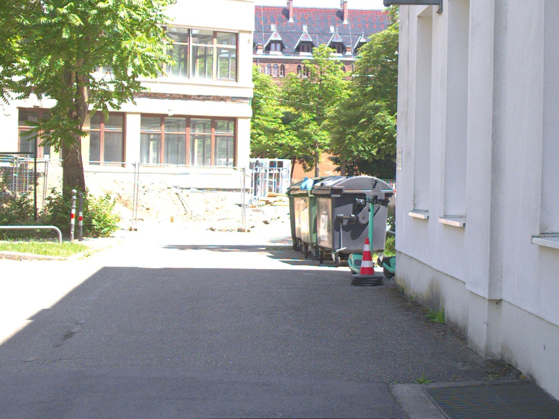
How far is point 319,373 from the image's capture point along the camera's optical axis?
8.93m

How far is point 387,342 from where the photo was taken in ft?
34.6

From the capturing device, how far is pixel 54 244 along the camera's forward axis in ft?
70.0

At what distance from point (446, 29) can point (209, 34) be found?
47.3m

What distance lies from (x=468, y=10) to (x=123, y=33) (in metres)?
14.3

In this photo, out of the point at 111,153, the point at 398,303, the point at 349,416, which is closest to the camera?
the point at 349,416

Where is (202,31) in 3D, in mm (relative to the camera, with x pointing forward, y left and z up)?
(57333, 3696, 8450)

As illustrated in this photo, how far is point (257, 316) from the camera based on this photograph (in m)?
12.3

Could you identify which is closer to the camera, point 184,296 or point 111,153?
point 184,296

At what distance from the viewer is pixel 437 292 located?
12.7 metres

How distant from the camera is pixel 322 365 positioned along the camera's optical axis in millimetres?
9284

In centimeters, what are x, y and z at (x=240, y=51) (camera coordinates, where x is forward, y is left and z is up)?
(6051, 197, 793)

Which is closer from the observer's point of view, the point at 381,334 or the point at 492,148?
the point at 492,148

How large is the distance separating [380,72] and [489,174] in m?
59.1

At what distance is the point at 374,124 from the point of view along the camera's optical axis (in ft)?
222

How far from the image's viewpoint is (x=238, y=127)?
198 ft

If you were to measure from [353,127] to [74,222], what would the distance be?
43114mm

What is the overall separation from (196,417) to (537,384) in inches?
101

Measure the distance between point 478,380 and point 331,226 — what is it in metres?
10.7

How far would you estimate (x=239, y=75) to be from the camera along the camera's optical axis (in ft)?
198

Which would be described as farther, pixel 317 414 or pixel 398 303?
pixel 398 303

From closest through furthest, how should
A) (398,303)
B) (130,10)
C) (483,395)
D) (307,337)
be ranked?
(483,395)
(307,337)
(398,303)
(130,10)

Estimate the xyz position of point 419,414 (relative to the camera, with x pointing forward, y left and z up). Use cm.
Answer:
(755, -88, -128)
